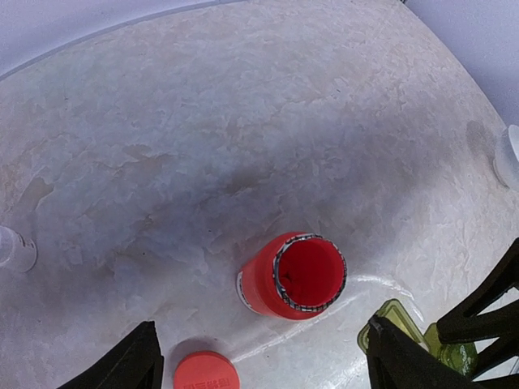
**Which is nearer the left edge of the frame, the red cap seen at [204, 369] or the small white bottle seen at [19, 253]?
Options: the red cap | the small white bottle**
the small white bottle

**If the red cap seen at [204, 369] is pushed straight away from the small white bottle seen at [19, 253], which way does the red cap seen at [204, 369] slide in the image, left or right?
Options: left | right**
right

